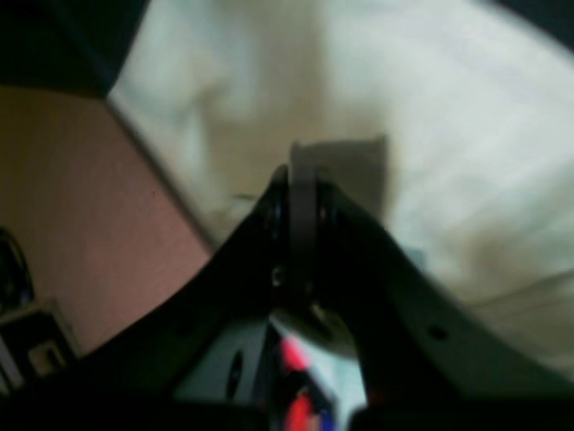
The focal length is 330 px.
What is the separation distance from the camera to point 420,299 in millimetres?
62

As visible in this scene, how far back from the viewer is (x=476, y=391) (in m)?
0.04

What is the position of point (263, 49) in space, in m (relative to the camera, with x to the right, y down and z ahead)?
(-0.011, -0.082, 0.163)

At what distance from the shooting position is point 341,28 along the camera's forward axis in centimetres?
14.4

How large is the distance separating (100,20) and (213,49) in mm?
90

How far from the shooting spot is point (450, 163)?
133mm

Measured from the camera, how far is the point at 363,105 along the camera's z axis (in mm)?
146

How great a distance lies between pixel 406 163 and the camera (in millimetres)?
141

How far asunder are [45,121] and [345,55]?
9.17 inches

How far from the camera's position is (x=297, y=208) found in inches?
3.81

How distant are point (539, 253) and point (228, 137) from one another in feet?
0.51

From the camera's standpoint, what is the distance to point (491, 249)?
0.13 m

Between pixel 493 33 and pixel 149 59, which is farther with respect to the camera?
pixel 149 59

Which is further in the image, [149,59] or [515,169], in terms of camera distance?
[149,59]

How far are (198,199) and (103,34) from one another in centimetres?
12.1

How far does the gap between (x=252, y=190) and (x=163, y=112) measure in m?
0.07

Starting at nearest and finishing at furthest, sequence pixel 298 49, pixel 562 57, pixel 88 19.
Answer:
pixel 562 57 → pixel 298 49 → pixel 88 19

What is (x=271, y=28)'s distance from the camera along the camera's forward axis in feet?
0.52

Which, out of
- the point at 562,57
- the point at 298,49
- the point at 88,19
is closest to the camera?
the point at 562,57

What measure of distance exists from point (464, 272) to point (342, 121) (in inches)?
3.43

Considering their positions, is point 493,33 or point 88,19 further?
point 88,19

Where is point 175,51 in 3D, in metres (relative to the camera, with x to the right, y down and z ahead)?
(-0.062, -0.092, 0.188)

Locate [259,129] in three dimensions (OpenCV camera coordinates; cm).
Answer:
(-1.4, -4.5, 17.2)
